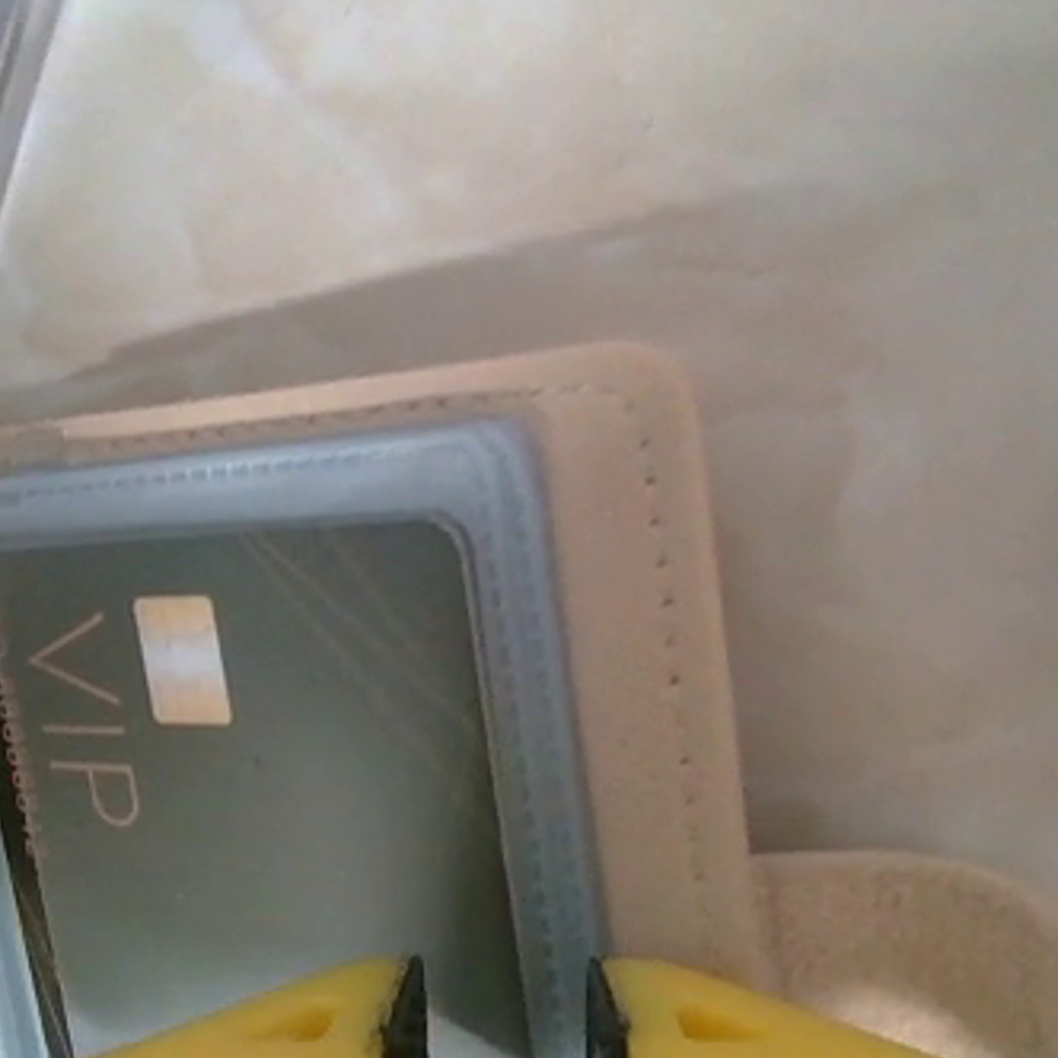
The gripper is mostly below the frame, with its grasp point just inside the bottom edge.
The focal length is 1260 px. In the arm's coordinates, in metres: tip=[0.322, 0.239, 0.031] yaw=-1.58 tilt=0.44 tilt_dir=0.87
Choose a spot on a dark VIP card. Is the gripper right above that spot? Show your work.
Dark VIP card: at (234, 721)
Spot straight below the gripper: (539, 972)
Error right in the picture ≈ -0.027 m
Error up in the picture ≈ 0.019 m
Picture right, in the arm's axes = (cos(yaw), sin(yaw)) = (cos(-1.58), sin(-1.58)) = (-0.009, -1.000)
Picture up, in the arm's axes = (-sin(yaw), cos(yaw)) = (1.000, -0.009)
Move = error right · picture right + error up · picture up = -0.027 · (-0.009, -1.000) + 0.019 · (1.000, -0.009) = (0.019, 0.027) m
Target = tip + move = (0.322, 0.239) + (0.019, 0.027) = (0.341, 0.266) m
Distance to move = √(0.019² + 0.027²) = 0.033 m
Lined up (within 0.02 m)? 0.033 ≥ 0.02, so no
